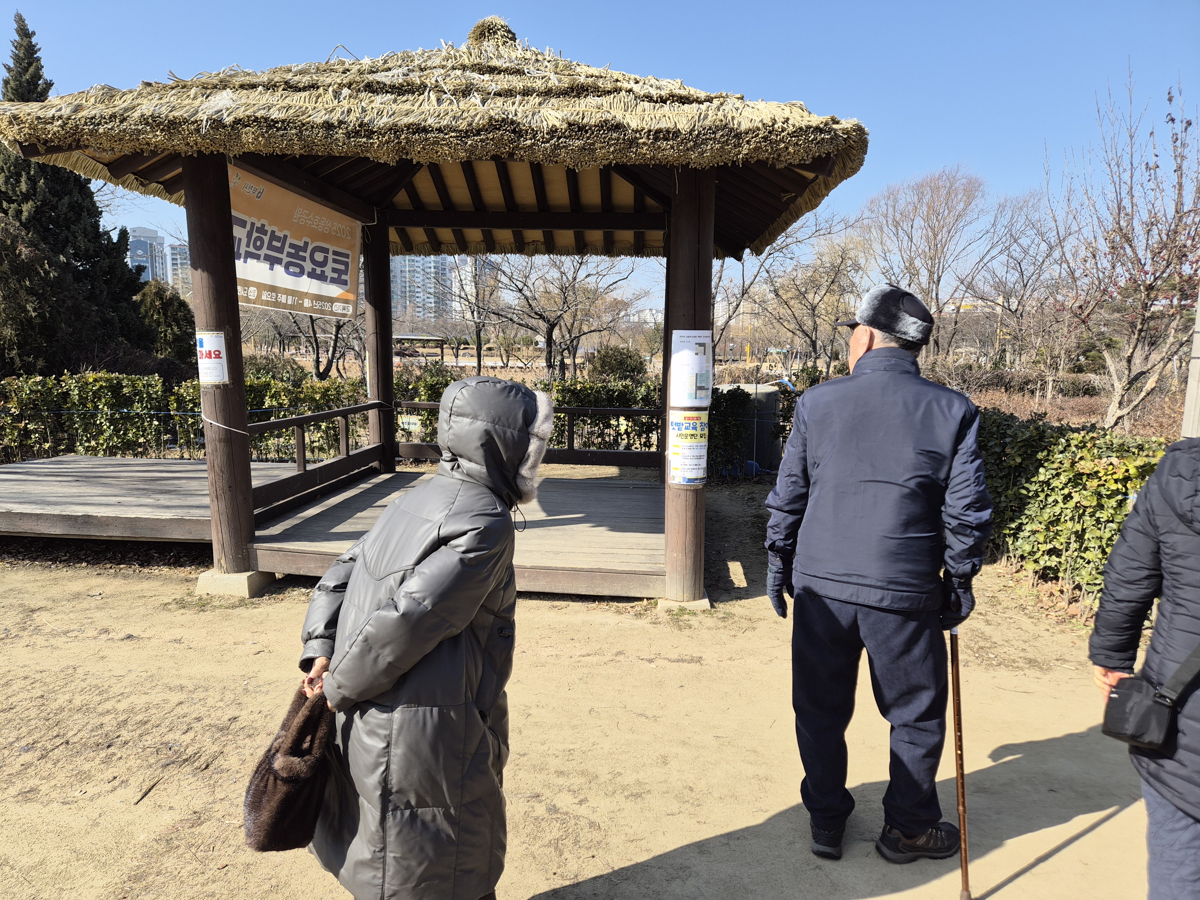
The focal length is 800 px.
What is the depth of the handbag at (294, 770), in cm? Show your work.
Edges: (299, 690), (263, 851)
True size ≈ 37.6 cm
Size in the image = √((299 - 263)² + (851 - 690)²) = 165 px
Depth = focal length × true size / size in the image = 800 × 37.6 / 165 = 182.3 cm
